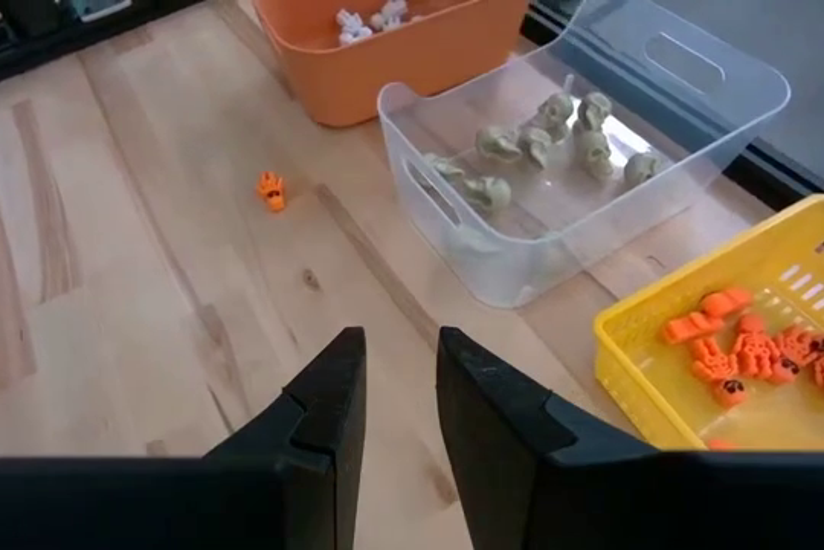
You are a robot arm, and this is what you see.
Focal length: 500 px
<question>What left-right and up-down translation of the end effector aligns it with the orange bin located at x=449, y=46, leaving depth alone?
A) 51 mm right / 83 mm up
B) 51 mm right / 83 mm down
C) 51 mm left / 83 mm up
D) 51 mm left / 83 mm down</question>
<answer>A</answer>
<question>Are the gripper fingertips closer than 100 mm to the yellow bin located at x=788, y=260?
A) No
B) Yes</question>
<answer>A</answer>
<question>Forward distance along the gripper's axis, fingertips to the orange bin located at x=449, y=46?
A) 571 mm
B) 296 mm</question>
<answer>B</answer>
